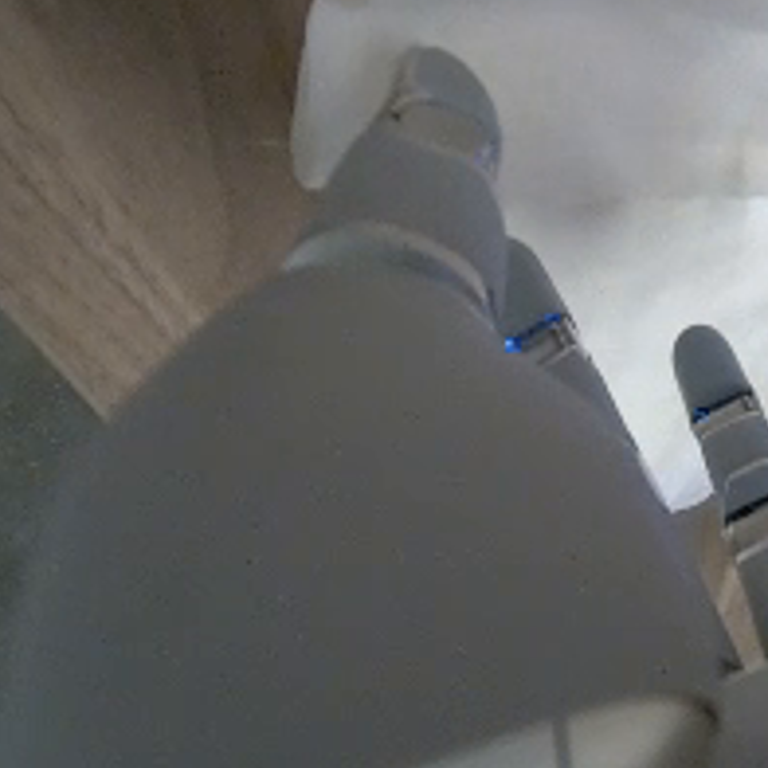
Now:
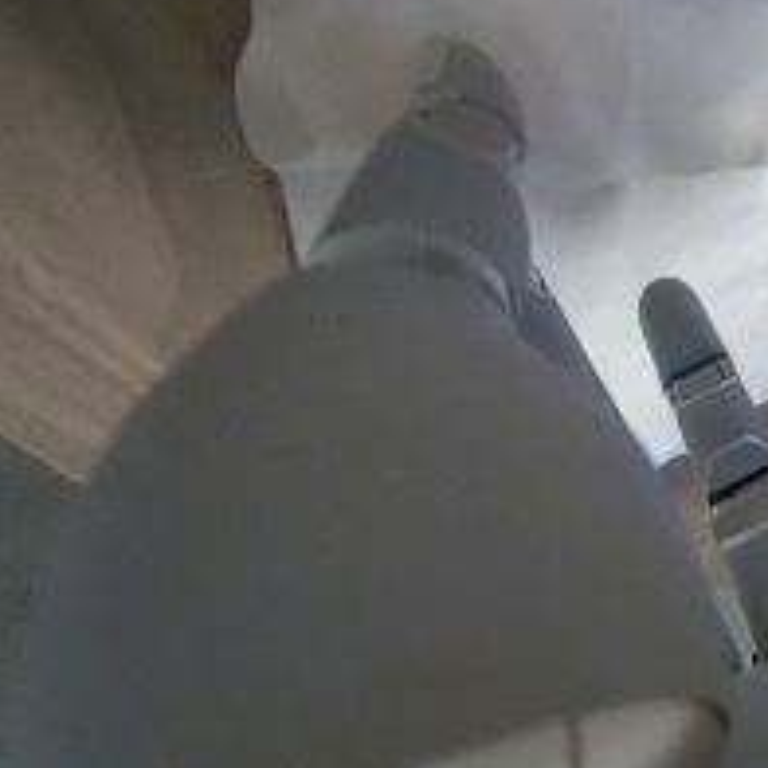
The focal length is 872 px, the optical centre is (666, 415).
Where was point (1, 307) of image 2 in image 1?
[79, 244]
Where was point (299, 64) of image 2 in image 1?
[345, 45]
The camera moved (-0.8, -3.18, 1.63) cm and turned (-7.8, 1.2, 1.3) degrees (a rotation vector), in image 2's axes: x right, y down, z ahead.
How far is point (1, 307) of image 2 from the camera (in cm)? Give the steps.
In image 1: (79, 244)
Lens distortion: small, but non-square pixels can throw off triangulation
Depth: about 13.5 cm
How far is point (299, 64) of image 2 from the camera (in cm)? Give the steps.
In image 1: (345, 45)
Lens distortion: small, but non-square pixels can throw off triangulation
Depth: about 12.6 cm
